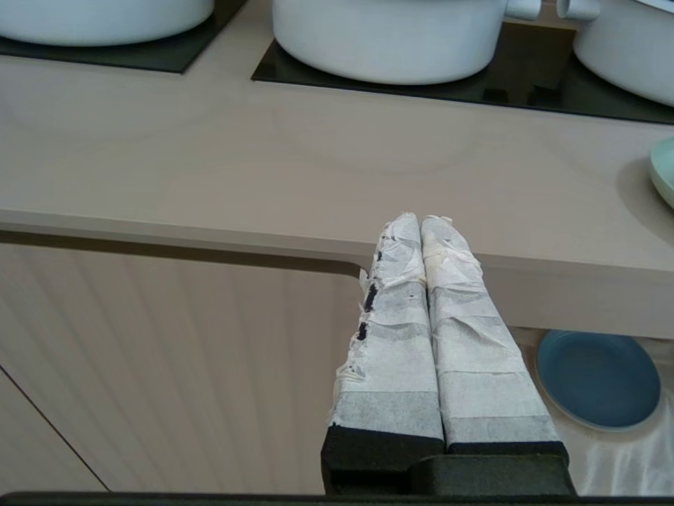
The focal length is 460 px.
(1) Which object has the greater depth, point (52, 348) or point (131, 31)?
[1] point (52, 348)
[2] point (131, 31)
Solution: 2
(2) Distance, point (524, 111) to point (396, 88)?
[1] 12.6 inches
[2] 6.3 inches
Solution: 2
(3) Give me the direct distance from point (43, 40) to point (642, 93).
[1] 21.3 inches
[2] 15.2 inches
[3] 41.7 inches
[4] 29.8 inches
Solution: 4
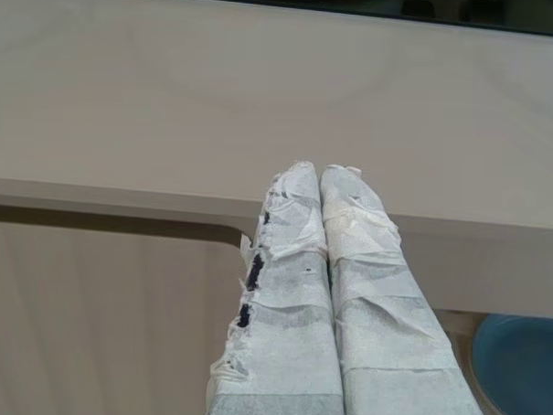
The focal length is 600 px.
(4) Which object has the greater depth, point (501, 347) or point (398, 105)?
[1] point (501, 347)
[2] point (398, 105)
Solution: 1
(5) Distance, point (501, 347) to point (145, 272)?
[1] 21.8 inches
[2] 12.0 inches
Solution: 1
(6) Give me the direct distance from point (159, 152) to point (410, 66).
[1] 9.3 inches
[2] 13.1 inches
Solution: 1
